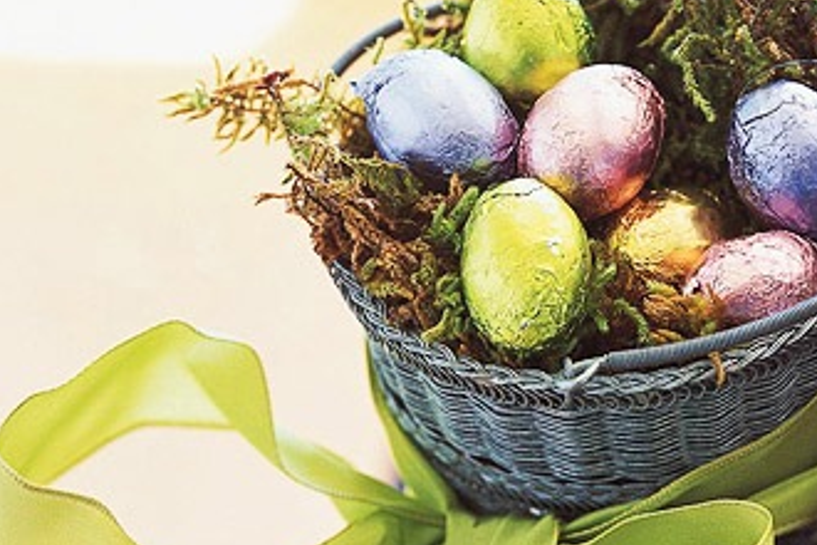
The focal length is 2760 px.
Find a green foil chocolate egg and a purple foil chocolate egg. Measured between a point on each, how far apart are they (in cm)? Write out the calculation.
Green foil chocolate egg: pixel (526, 266), depth ≈ 51.2 cm
Purple foil chocolate egg: pixel (800, 162), depth ≈ 53.4 cm
Gap across the image ≈ 5.7 cm
Depth gap = 53.4 - 51.2 = 2.2 cm
Distance = √(gap across the image² + depth gap²) = √(5.7² + 2.2²) = 6.1 cm
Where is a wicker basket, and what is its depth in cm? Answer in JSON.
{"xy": [642, 407], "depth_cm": 52.0}
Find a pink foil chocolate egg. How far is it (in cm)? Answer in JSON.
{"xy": [595, 137], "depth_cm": 53.5}
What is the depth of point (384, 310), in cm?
52.9
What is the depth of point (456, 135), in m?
0.537
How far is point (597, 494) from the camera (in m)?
0.558
